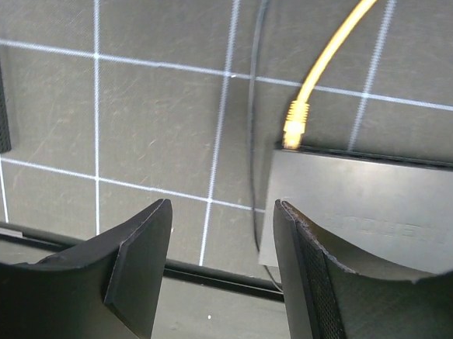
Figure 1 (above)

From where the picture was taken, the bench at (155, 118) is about 0.256 m away.
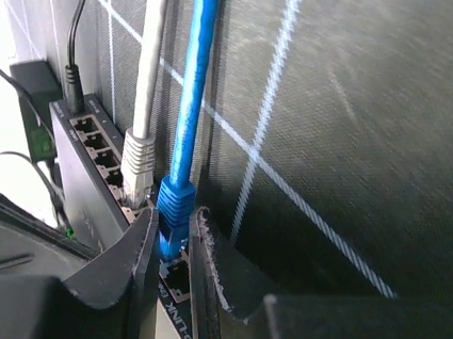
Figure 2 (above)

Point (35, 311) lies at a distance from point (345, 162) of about 0.068 m.
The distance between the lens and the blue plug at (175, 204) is 0.141 m.
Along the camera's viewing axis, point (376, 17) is 0.070 m out.
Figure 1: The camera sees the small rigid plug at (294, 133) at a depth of 0.223 m.
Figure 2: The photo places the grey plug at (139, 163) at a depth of 0.158 m.
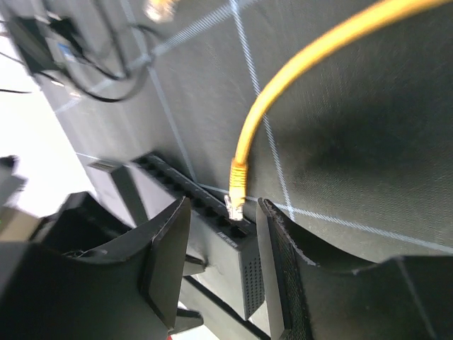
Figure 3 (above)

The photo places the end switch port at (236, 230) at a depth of 0.199 m.
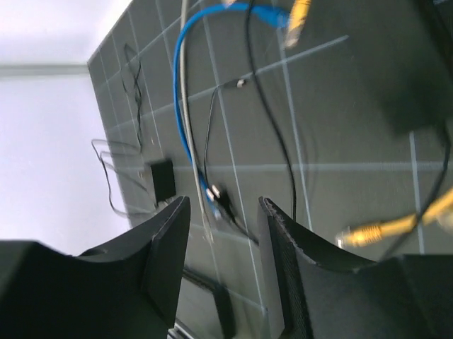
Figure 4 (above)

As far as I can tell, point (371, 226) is 0.239 m from the camera.
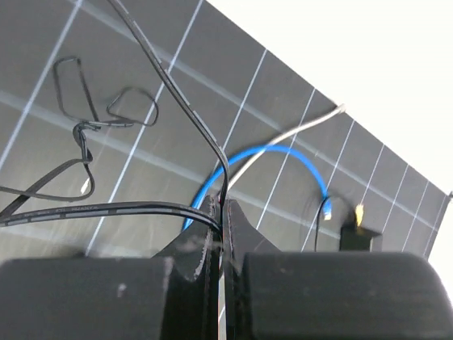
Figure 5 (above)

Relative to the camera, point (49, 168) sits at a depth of 0.304 m.
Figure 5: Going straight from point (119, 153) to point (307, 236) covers 0.331 m.
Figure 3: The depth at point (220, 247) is 0.201 m.
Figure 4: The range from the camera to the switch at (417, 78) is 0.184 m.
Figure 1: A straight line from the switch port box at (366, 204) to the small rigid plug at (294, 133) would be 0.074 m long.
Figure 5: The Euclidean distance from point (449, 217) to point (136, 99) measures 0.805 m.
